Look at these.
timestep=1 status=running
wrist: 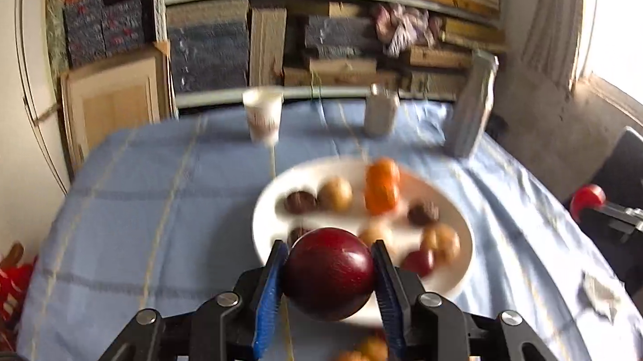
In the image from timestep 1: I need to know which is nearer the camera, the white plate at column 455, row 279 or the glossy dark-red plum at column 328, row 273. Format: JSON {"estimate": "glossy dark-red plum"}
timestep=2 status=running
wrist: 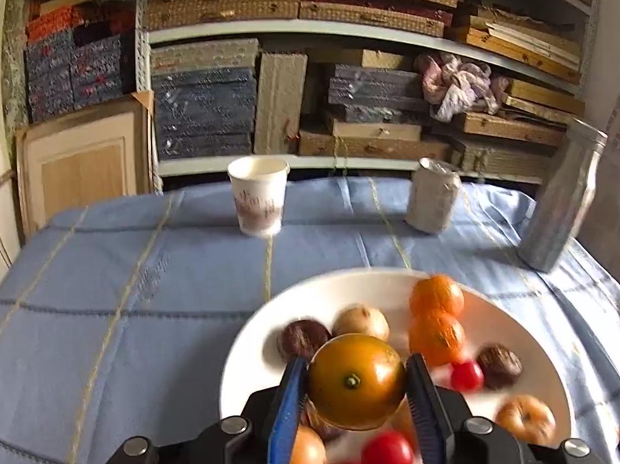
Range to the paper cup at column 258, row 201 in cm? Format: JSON {"estimate_cm": 36.4}
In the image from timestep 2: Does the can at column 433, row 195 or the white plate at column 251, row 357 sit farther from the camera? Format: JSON {"estimate": "can"}
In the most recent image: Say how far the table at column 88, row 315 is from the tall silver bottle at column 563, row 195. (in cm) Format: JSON {"estimate_cm": 56.6}
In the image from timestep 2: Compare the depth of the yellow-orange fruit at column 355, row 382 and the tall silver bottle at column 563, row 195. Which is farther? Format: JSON {"estimate": "tall silver bottle"}
